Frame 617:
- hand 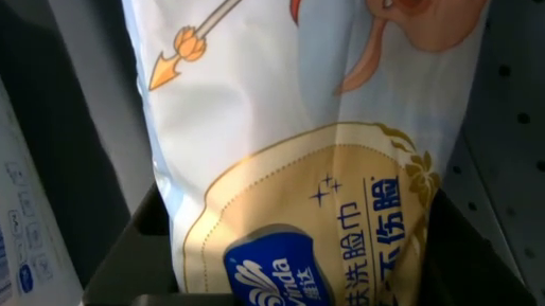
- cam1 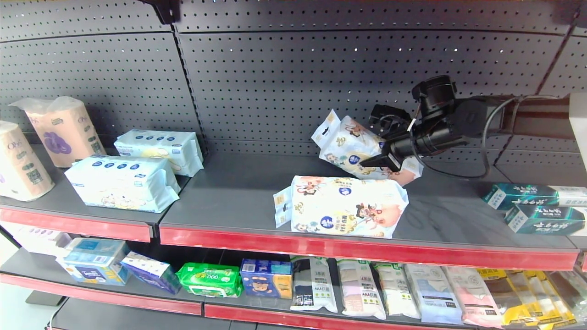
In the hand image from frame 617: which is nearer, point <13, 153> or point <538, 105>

point <13, 153>

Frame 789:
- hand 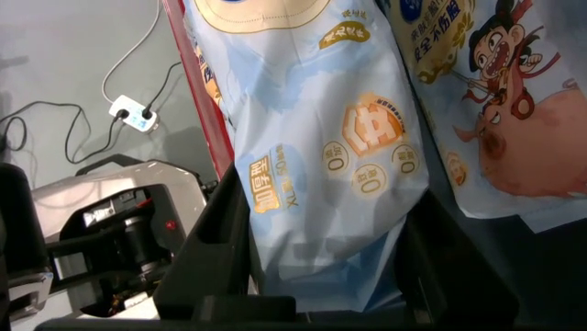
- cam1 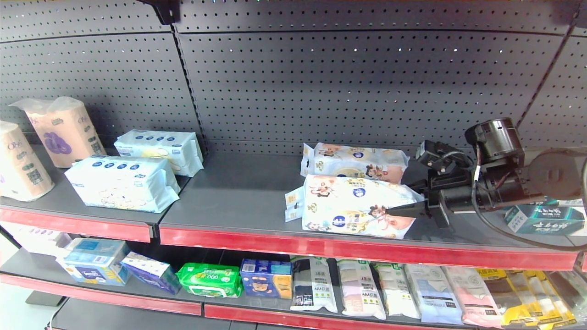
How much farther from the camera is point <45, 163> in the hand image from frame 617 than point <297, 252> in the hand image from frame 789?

0.100 m

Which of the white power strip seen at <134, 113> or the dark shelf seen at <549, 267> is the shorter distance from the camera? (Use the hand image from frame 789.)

the dark shelf

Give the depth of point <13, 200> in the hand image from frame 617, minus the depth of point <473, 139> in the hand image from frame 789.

-0.034 m

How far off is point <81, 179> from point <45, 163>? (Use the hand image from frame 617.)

approx. 0.021 m

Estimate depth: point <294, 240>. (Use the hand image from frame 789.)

approx. 0.081 m

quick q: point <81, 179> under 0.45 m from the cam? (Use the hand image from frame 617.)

yes

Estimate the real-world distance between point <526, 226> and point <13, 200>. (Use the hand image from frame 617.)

approx. 0.252 m

